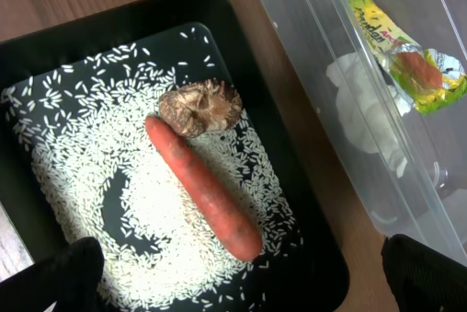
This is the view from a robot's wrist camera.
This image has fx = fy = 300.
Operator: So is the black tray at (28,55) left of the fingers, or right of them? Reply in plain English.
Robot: Compared with the jaws, the black tray at (28,55) is off to the left.
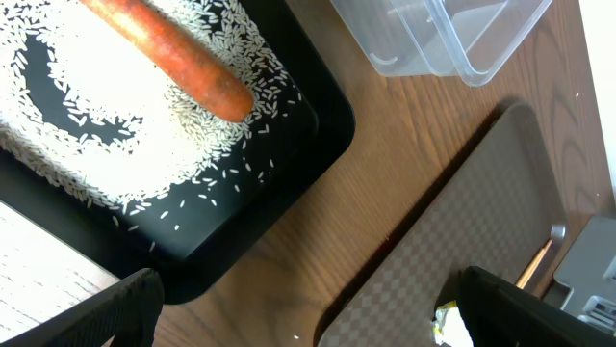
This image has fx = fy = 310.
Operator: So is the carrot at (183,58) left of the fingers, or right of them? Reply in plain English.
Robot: Compared with the jaws, the carrot at (183,58) is off to the left.
